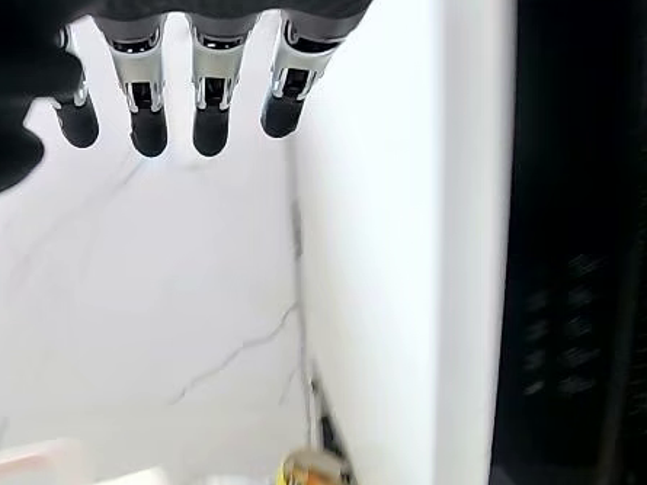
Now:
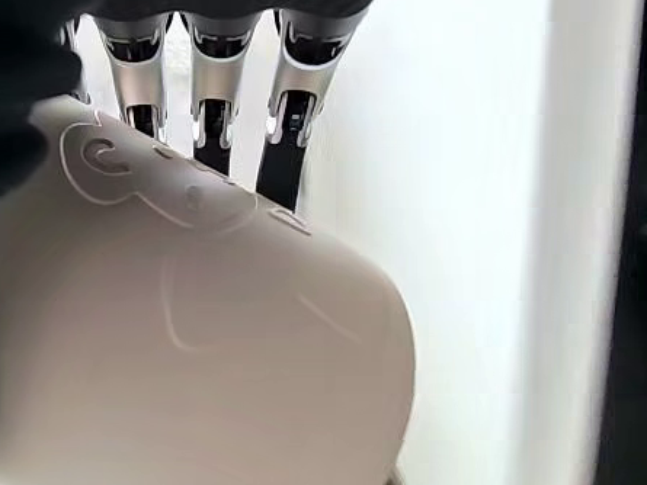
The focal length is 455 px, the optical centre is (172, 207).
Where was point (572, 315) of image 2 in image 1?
[433, 424]
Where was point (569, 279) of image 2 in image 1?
[431, 402]
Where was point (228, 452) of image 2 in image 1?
out of view
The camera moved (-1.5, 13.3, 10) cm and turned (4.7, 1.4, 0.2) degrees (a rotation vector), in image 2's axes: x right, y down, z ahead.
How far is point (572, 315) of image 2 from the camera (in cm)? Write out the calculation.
In image 1: (433, 424)
Lens distortion: small
Corrected for the turn = (433, 424) rotated by (-4.7, -1.4, -0.2) degrees = (430, 467)
Parallax in y = 467 - 315 = 152 px
Pixels from centre = 467 - 207 = 260 px
Depth = (focal length · move down - pixels from centre · move ahead) / parallax = (455 · 13.3 - 260 · 10) / 152 = (6051.5 - 2600) / 152 = 3451.5 / 152 = 22.7 cm
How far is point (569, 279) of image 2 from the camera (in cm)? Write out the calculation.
In image 1: (431, 402)
Lens distortion: small
Corrected for the turn = (431, 402) rotated by (-4.7, -1.4, -0.2) degrees = (427, 444)
Parallax in y = 444 - 279 = 165 px
Pixels from centre = 444 - 207 = 237 px
Depth = (focal length · move down - pixels from centre · move ahead) / parallax = (455 · 13.3 - 237 · 10) / 165 = (6051.5 - 2370) / 165 = 3681.5 / 165 = 22.3 cm
